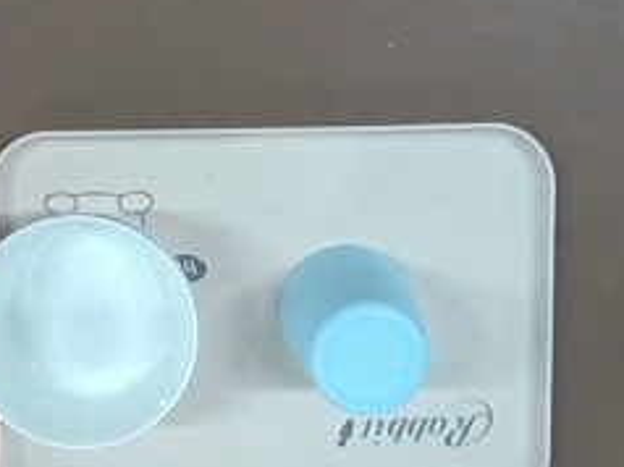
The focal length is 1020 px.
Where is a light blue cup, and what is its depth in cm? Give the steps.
Pixel: (350, 318)
Edge pixels: (292, 348), (418, 312)
Size in the image = sqrt((418 - 292)^2 + (348 - 312)^2) = 131 px
True size ≈ 6.4 cm
Depth = focal length * true size / size in the image = 1020 * 6.4 / 131 = 49.8 cm
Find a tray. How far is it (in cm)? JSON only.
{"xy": [454, 200], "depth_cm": 55.4}
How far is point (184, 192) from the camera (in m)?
0.556
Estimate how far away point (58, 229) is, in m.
0.524
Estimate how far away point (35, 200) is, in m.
0.557
